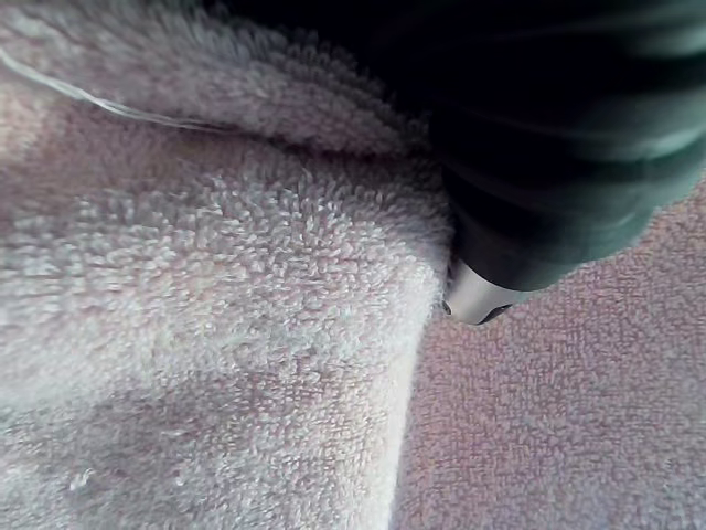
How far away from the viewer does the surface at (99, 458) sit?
Around 0.077 meters
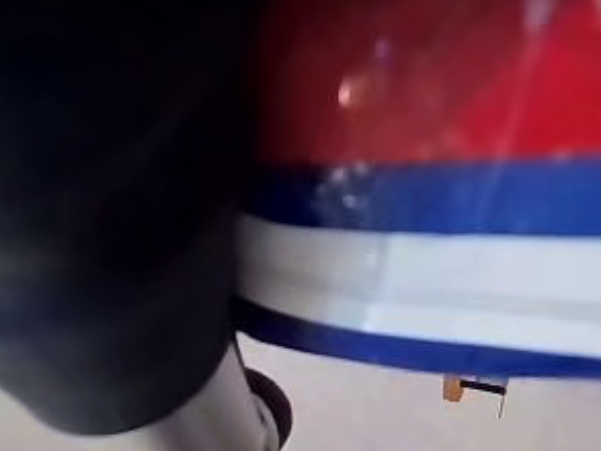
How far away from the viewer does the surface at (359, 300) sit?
Around 0.071 meters
